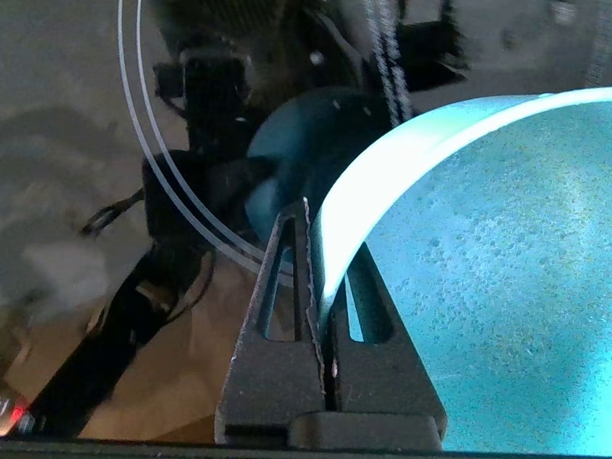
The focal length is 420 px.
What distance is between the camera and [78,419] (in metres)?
0.192

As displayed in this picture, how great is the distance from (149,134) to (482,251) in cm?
15.4

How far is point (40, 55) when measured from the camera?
15.8 cm

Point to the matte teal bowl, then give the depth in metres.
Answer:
[498,287], 0.187 metres

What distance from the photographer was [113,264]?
0.186 metres

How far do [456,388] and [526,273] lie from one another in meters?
0.058

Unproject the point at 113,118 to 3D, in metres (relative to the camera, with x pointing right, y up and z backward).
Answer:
(-0.084, 0.048, -0.174)

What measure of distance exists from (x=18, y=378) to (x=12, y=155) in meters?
0.102

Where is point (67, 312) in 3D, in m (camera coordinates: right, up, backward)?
(-0.110, -0.039, -0.182)

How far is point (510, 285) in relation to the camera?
187 mm

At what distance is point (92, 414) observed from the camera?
19.5 cm

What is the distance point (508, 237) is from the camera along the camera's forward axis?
0.181m

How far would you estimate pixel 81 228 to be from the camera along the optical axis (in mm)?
177

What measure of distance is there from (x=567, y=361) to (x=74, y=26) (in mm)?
246

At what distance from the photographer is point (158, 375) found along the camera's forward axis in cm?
20.3
